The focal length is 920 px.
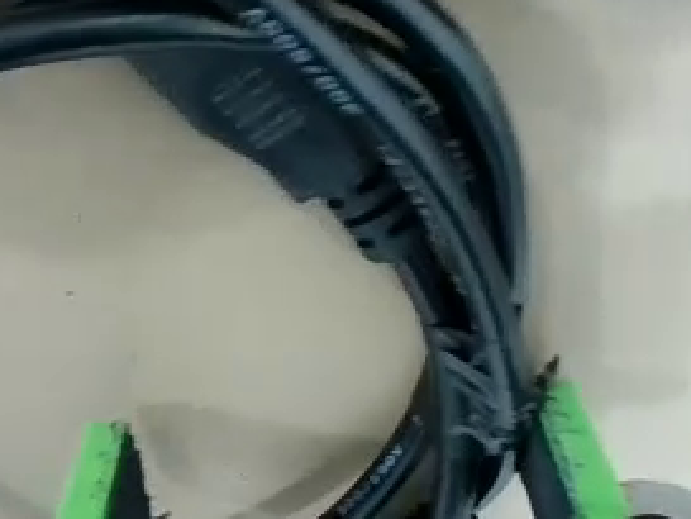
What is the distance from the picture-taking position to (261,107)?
11.2 centimetres

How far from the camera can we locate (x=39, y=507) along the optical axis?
17.2 centimetres

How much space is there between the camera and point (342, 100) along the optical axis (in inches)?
4.27

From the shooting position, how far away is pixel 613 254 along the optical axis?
0.147m

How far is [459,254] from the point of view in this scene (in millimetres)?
122

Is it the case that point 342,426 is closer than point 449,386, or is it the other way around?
point 449,386

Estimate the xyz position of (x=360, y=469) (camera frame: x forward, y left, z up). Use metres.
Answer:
(0.168, -0.003, -0.039)

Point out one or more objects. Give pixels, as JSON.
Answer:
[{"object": "smooth cable", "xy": [261, 102]}]

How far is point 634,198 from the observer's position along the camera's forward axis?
14.2 cm

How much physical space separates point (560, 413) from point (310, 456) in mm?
49

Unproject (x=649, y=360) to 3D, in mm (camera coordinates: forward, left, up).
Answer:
(160, -55, -19)

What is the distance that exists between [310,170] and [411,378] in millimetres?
54

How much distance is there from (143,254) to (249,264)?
17 millimetres

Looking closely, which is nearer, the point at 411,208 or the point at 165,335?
the point at 411,208

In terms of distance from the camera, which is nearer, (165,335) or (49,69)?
(49,69)

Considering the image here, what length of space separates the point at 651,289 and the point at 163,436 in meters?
0.090

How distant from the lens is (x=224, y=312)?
0.489ft

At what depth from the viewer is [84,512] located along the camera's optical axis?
0.120 metres
